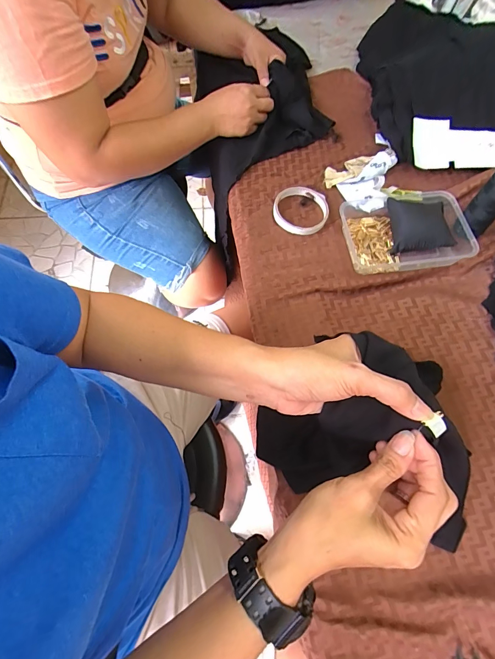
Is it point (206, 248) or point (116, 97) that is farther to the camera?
point (206, 248)

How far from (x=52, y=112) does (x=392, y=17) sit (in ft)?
2.40

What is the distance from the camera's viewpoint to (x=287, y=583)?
0.23 metres

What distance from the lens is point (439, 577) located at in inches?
13.97

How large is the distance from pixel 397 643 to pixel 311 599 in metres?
0.17

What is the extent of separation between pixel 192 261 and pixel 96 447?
0.48 metres

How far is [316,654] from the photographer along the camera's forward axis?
33.7cm

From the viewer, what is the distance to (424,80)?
55.2cm

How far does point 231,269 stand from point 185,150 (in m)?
0.26

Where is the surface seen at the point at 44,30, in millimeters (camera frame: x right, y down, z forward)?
(-237, -349, 385)

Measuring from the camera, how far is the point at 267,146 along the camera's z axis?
568 mm

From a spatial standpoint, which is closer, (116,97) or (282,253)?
(282,253)

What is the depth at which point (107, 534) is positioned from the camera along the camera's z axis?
27.2 cm

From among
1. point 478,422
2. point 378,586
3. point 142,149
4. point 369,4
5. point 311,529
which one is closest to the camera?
point 311,529

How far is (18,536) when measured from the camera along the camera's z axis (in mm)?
198

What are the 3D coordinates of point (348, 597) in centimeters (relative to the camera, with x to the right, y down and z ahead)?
(10.6, 28.3, 35.0)

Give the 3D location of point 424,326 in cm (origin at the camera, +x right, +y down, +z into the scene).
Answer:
(25.0, -0.4, 46.7)

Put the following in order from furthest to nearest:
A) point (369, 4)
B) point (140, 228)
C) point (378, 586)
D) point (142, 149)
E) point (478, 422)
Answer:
point (369, 4) > point (140, 228) > point (142, 149) > point (478, 422) > point (378, 586)

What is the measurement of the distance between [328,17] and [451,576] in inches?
42.21

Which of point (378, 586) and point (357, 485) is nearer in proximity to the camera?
point (357, 485)

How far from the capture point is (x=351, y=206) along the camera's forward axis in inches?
20.07

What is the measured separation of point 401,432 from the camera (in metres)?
0.26

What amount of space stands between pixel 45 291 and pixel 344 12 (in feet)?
3.13
